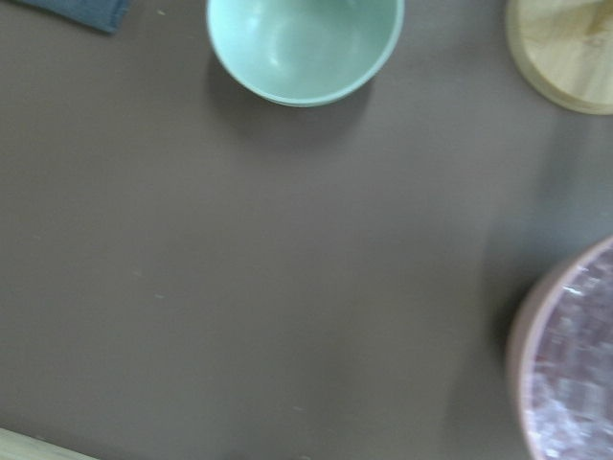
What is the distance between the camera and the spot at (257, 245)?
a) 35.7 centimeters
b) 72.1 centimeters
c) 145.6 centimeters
a)
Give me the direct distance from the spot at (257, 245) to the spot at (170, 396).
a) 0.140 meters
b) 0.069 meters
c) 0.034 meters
a)
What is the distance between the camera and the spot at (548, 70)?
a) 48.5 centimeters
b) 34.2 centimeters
b)
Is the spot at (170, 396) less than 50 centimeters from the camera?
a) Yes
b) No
a)
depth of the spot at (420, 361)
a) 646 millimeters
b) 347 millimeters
b)
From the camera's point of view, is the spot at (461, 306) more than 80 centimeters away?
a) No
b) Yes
a)
